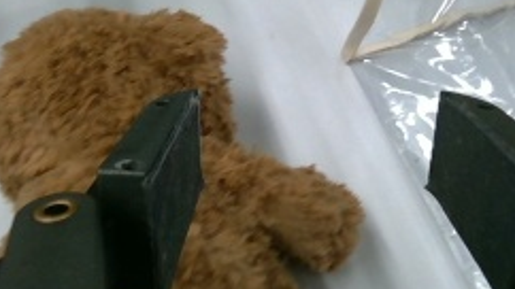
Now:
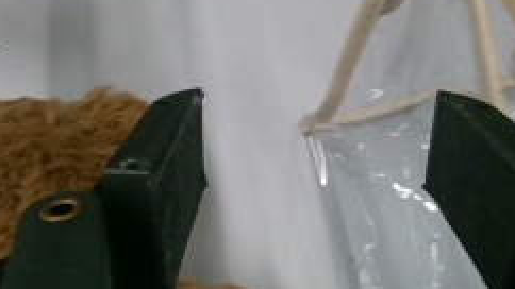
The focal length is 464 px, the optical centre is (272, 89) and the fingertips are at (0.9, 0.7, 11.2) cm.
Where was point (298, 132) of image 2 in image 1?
[341, 62]
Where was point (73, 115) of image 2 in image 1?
[142, 19]
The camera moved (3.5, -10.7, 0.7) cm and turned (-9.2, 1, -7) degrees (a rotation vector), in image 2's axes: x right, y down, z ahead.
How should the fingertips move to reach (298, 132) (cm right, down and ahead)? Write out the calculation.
Match in image 1: (341, 62)
Lens distortion: small
Without the rotation = (341, 62) rotated by (9.2, -1, 7) degrees = (342, -5)
Disparity in y = -5 − 132 = -137 px
Pixels from centre = -5 − 89 = -94 px
Depth = (focal length × move down − pixels from centre × move ahead) / disparity = (464 × (-10.7) − (-94) × 0.7) / (-137) = (-4964.8 − (-65.8)) / (-137) = -4899 / (-137) = 35.8 cm
Right of the camera = (x − centre x) × depth / focal length = (298 − 272) × 35.8 / 464 = 2.0 cm
Down from the camera = (y − centre y) × depth / focal length = (132 − 89) × 35.8 / 464 = 3.3 cm
From the fingertips = (right, down, depth) − fingertips = (2.0, 3.3, 35.8) − (0.9, 0.7, 11.2) = (1.1, 2.6, 24.6) cm
If I closed now, would that point be between the fingertips? no
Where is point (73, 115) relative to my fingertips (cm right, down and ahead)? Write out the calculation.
Match in image 1: (142, 19)
Lens distortion: small
Without the rotation = (142, 19) rotated by (9.2, -1, 7) degrees = (142, -77)
Disparity in y = -77 − 115 = -192 px
Pixels from centre = -77 − 89 = -166 px
Depth = (focal length × move down − pixels from centre × move ahead) / disparity = (464 × (-10.7) − (-166) × 0.7) / (-192) = (-4964.8 − (-116.2)) / (-192) = -4848.6 / (-192) = 25.3 cm
Right of the camera = (x − centre x) × depth / focal length = (73 − 272) × 25.3 / 464 = -10.9 cm
Down from the camera = (y − centre y) × depth / focal length = (115 − 89) × 25.3 / 464 = 1.4 cm
From the fingertips = (right, down, depth) − fingertips = (-10.9, 1.4, 25.3) − (0.9, 0.7, 11.2) = (-11.8, 0.7, 14.1) cm
If I closed now, would that point be between the fingertips? no
